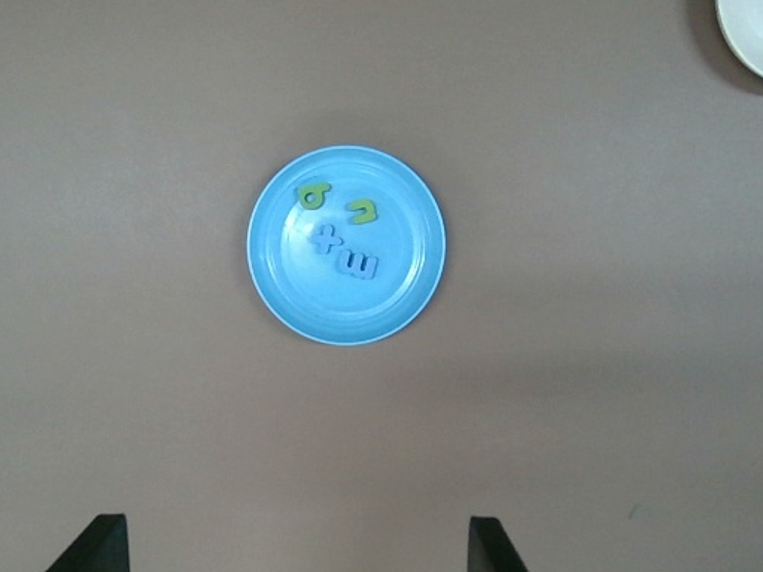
Looking at the picture, what's the actual width of the blue plate at 298,289? -> 19.8 centimeters
Looking at this photo, what's the depth of the blue plate at 298,289? -> 60.5 centimeters
